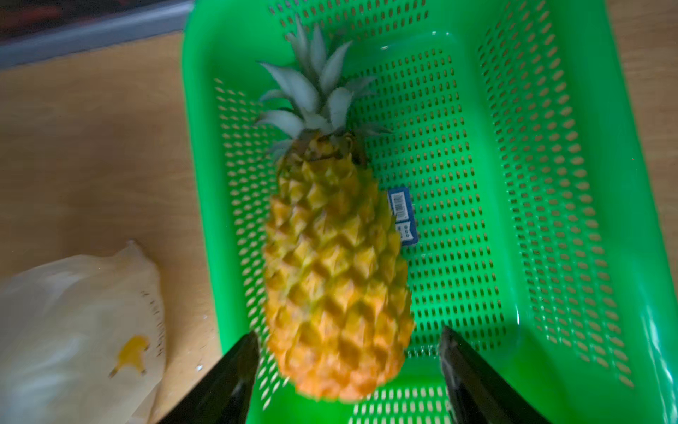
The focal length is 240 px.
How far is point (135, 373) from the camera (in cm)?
23.6
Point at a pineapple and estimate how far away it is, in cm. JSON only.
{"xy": [337, 302], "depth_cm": 13.9}
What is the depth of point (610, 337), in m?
0.143
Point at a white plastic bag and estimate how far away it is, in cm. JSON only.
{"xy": [83, 329], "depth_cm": 20.7}
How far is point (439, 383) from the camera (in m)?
0.204
